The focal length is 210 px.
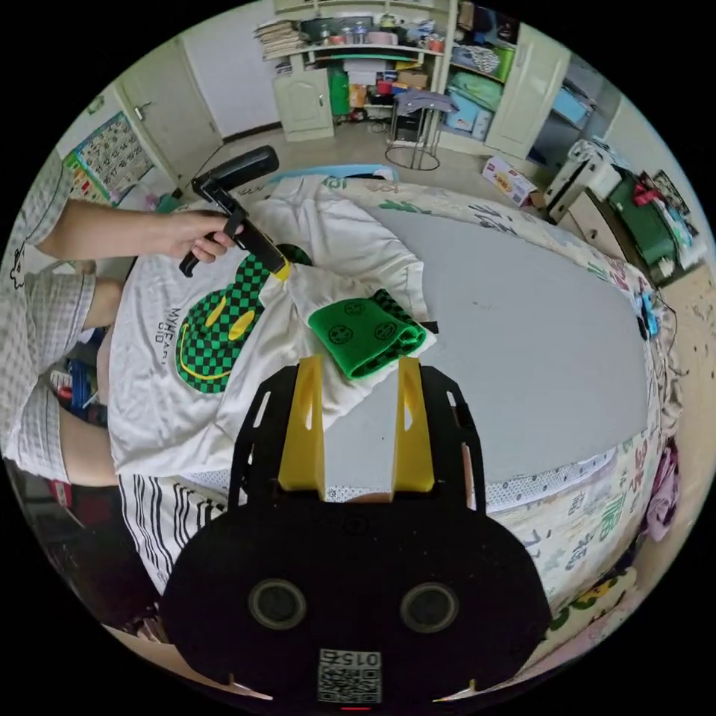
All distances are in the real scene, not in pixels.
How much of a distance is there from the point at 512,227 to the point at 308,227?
1.637 feet

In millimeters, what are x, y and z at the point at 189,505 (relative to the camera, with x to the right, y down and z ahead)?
(-292, 251, 252)

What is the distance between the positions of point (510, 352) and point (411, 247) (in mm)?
254

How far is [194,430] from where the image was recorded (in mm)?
280

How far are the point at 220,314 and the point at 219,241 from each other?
0.125 metres

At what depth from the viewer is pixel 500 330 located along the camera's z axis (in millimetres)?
314

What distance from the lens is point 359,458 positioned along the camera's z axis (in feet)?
0.905

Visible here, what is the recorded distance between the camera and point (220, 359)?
0.984 feet

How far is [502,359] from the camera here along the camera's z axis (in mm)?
305

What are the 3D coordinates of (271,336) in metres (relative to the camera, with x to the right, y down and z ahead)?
(-0.121, -0.040, 0.295)

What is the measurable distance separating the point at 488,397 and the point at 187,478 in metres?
0.524

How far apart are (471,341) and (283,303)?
0.305 m

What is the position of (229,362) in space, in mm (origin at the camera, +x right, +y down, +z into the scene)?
(-198, -3, 299)

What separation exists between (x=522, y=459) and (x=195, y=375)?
22.83 inches

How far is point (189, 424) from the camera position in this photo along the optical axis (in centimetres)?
28.1

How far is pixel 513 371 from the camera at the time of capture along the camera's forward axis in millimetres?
301

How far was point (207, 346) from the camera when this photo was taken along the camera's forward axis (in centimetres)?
30.3

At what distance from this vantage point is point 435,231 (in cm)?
34.5
